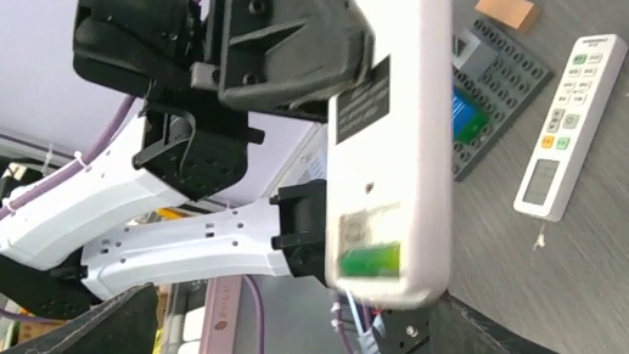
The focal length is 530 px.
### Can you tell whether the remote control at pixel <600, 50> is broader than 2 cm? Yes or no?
Yes

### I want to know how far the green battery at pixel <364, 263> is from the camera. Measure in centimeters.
15.7

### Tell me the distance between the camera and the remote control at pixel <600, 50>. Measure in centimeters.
40.4

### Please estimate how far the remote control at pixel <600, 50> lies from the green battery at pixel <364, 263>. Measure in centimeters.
36.1

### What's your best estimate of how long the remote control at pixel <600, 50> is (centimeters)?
14.8

